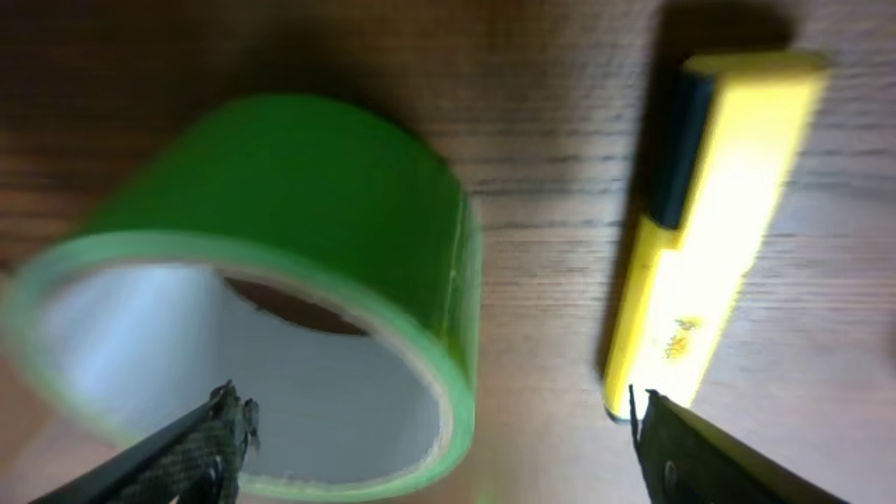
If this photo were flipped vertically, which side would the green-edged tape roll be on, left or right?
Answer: left
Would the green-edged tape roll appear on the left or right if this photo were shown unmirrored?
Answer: left
